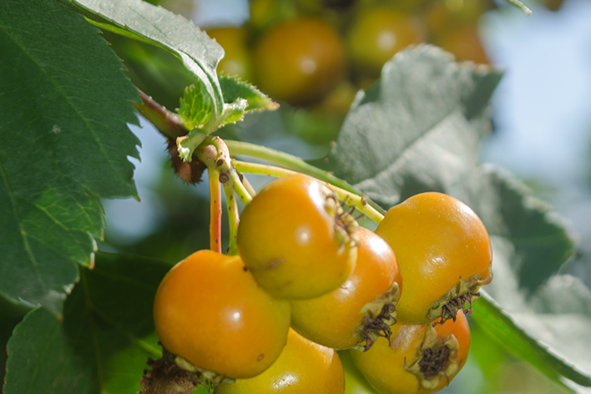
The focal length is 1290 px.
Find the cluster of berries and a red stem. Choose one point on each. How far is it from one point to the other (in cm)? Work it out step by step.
Cluster of berries: pixel (327, 321), depth ≈ 12.0 cm
Red stem: pixel (214, 210), depth ≈ 13.0 cm
Difference in the image plane ≈ 1.5 cm
Depth difference = 13.0 - 12.0 = 1.0 cm
Distance = √(difference in the image plane² + depth difference²) = √(1.5² + 1.0²) = 1.8 cm
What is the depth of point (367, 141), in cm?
16.2
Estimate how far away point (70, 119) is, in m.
0.129
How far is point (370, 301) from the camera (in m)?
0.121
